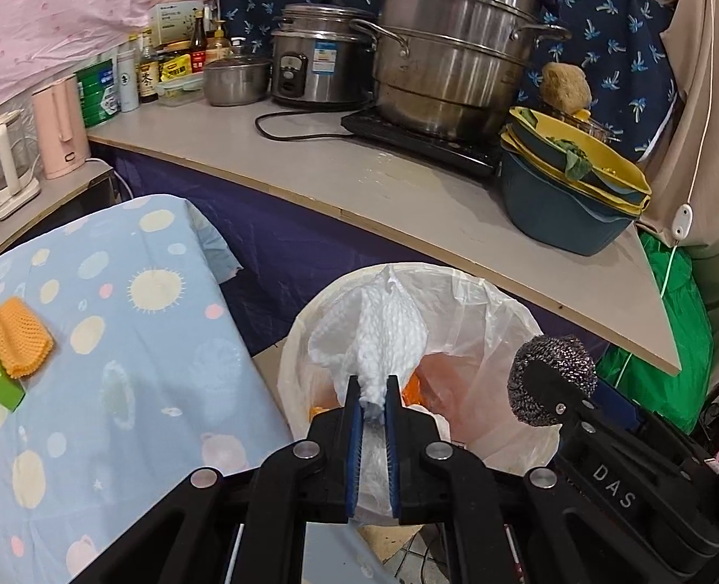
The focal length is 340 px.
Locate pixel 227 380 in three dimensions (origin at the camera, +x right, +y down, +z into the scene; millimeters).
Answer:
(-113, 75, 263)

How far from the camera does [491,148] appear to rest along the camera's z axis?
0.52 meters

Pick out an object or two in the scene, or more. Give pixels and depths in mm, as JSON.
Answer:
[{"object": "blue dotted tablecloth", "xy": [116, 358], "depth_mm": 248}, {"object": "crumpled paper towel", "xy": [381, 325], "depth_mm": 147}]

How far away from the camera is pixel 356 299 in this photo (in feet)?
0.49

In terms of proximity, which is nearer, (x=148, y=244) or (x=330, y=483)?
(x=330, y=483)

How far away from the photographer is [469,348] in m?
0.37

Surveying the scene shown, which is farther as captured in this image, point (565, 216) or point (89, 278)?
point (565, 216)

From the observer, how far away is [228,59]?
0.64 m

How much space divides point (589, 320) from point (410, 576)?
2.673 feet

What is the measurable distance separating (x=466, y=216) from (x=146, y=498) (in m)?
0.47

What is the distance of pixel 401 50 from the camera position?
41.7 centimetres

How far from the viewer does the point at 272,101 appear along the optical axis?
2.407 feet

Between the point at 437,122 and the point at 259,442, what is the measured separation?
51.4 centimetres

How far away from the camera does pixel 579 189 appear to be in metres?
0.32

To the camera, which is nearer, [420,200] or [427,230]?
[427,230]

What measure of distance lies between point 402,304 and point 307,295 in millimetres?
512

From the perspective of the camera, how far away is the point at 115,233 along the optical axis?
360mm

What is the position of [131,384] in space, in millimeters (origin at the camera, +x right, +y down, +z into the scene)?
(-200, 79, 236)
